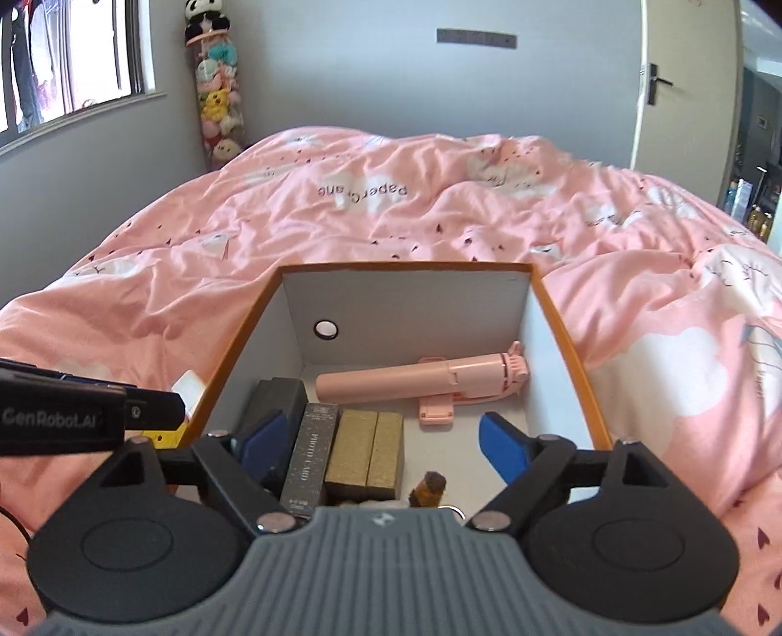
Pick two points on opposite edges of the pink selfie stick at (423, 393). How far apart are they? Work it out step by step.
Actual span ≈ 5.4 cm
Endpoints: (419, 362), (429, 425)
Span in the image = √((429 - 419)² + (425 - 362)²) = 64 px
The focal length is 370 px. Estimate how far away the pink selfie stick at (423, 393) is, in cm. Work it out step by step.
Depth = focal length × actual span / span in the image = 370 × 5.4 / 64 = 31.2 cm
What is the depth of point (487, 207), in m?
0.629
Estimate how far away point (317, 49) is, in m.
1.615
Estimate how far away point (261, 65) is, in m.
1.696
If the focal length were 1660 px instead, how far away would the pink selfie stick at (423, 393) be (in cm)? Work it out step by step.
Depth = focal length × actual span / span in the image = 1660 × 5.4 / 64 = 140.1 cm
